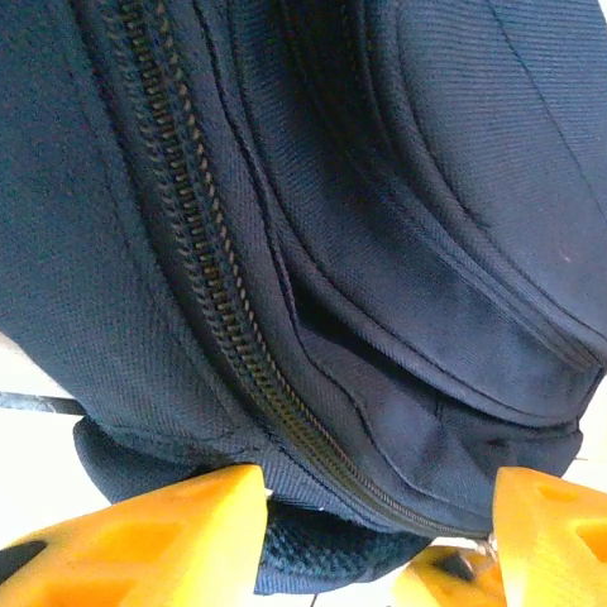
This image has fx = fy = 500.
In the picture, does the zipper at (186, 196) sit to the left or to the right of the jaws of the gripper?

left

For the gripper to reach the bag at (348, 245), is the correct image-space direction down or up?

up

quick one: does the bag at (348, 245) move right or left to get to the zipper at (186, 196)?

left

